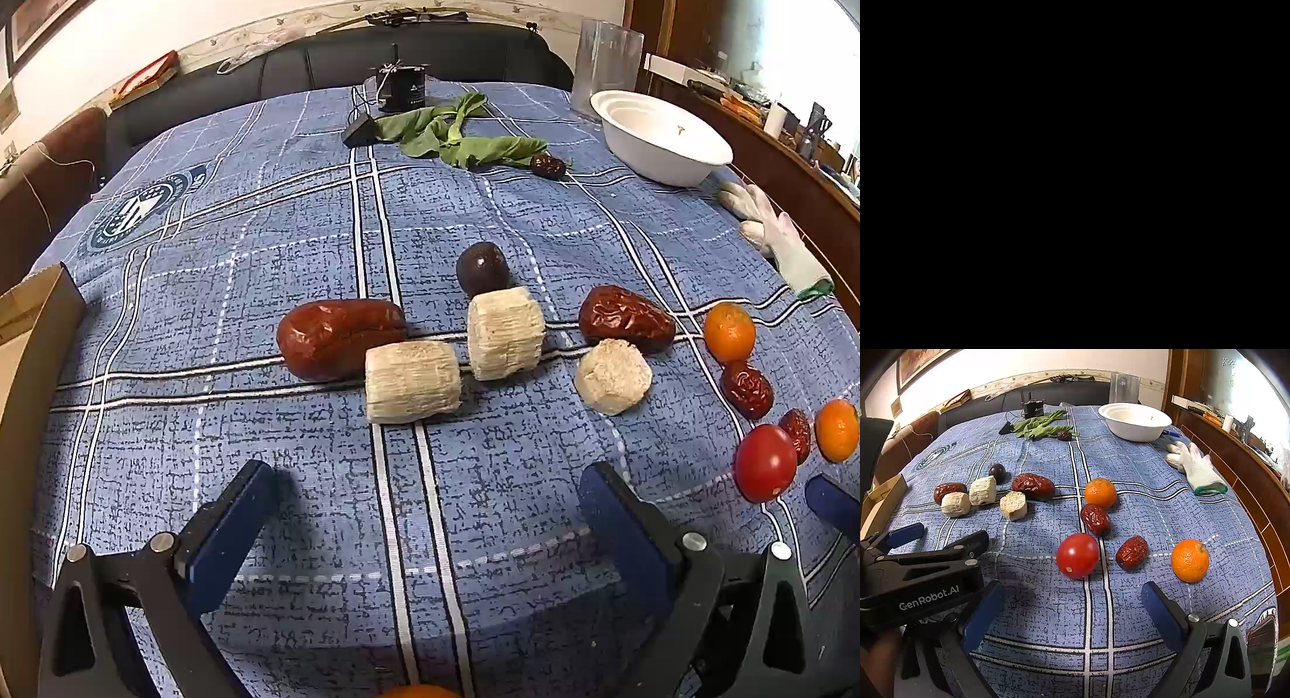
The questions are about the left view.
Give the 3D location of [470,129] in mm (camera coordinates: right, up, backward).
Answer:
(40, 217, -307)

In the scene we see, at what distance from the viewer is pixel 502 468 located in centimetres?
11.2

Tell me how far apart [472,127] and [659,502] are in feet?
1.146

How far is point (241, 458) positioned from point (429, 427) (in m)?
0.069

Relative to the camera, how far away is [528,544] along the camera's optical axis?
9.6cm

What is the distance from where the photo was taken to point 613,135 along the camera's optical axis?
0.251 metres

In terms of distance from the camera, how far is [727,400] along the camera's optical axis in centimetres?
12.5

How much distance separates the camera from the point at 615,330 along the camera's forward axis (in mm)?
127

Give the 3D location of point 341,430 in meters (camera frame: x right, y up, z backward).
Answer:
(-0.031, -0.028, -0.121)

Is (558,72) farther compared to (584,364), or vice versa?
(558,72)

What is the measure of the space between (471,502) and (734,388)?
0.130 m

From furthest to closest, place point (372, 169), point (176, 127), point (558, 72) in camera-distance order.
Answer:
point (558, 72) → point (176, 127) → point (372, 169)

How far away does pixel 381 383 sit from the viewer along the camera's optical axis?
10.9 cm

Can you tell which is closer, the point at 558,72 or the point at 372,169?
the point at 372,169

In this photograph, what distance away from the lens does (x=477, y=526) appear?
0.328ft

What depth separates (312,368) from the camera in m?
0.120

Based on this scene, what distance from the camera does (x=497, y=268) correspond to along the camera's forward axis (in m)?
0.149

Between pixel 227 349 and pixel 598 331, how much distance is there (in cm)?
15.6

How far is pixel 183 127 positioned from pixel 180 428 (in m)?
0.561

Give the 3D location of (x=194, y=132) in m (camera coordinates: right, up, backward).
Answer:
(-0.345, 0.322, -0.375)

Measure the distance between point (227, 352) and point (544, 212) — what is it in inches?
7.47

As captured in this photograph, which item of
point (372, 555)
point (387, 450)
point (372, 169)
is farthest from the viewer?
point (372, 169)
